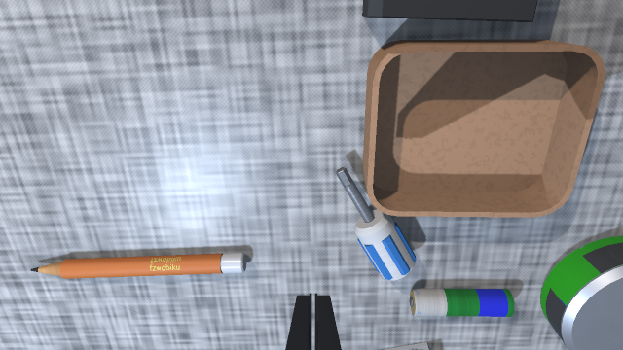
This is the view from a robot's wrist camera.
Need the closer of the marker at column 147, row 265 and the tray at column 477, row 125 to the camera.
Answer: the tray
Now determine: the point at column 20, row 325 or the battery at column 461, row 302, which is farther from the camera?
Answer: the point at column 20, row 325
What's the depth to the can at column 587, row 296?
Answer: roughly 23.3 cm
